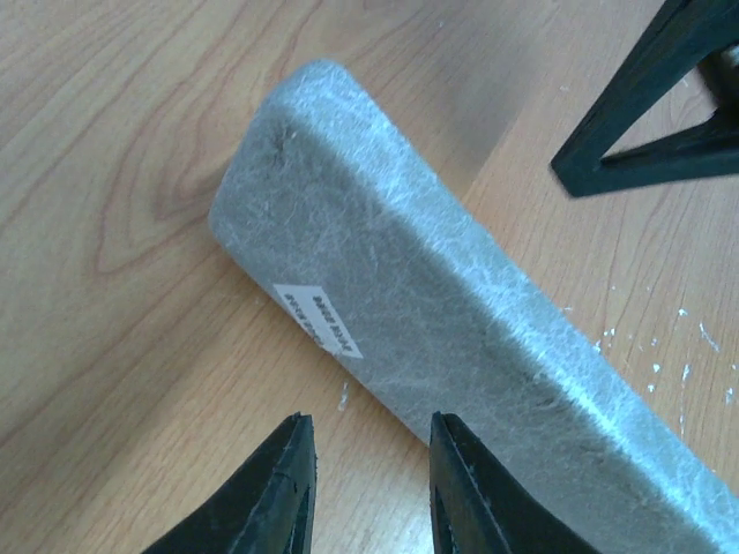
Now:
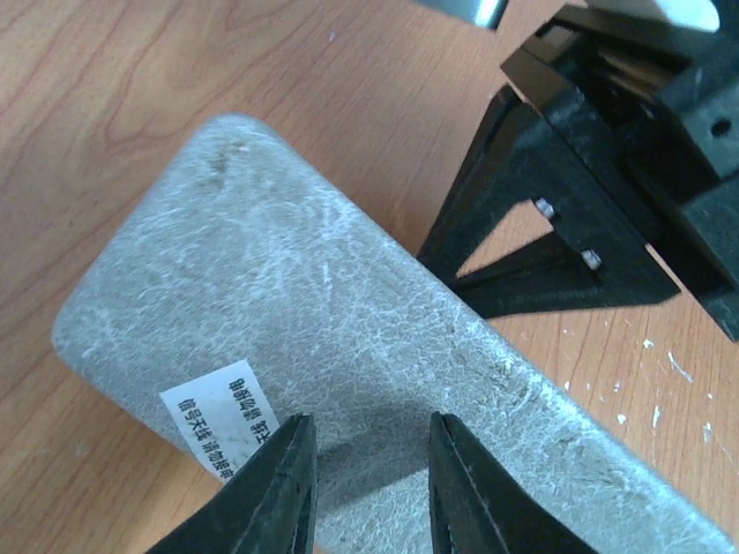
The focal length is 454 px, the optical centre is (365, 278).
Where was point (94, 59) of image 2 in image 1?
[273, 19]
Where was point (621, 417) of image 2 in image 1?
[656, 366]
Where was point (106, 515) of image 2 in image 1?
[274, 351]
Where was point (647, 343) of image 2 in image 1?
[681, 312]
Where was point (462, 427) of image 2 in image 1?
on the gripper
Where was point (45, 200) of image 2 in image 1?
[239, 117]
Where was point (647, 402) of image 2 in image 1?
[678, 359]
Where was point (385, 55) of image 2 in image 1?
[481, 44]
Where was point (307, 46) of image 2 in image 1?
[423, 29]
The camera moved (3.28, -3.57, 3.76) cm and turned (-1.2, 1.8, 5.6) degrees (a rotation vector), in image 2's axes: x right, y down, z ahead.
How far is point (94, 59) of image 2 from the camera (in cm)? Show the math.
In image 1: (273, 19)
Lens distortion: small
Without the rotation = (273, 19) rotated by (1.2, -1.8, -5.6) degrees = (231, 15)
Shift in x = 231 - 94 = 137 px
Pixels from centre = 231 - 365 = -134 px
Depth = (focal length * move right - pixels from centre * move ahead) / shift = (454 * 3.28 - (-134) * 3.76) / 137 = (1489.12 - (-503.84)) / 137 = 1992.96 / 137 = 14.5 cm
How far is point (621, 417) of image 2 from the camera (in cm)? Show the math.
In image 1: (656, 366)
Lens distortion: small
Without the rotation = (656, 366) rotated by (1.2, -1.8, -5.6) degrees = (642, 327)
Shift in y = 327 - 417 = -90 px
Pixels from centre = 327 - 278 = 49 px
Depth = (focal length * move down - pixels from centre * move ahead) / shift = (454 * (-3.57) - 49 * 3.76) / (-90) = (-1620.78 - 184.24) / (-90) = -1805.02 / (-90) = 20.1 cm
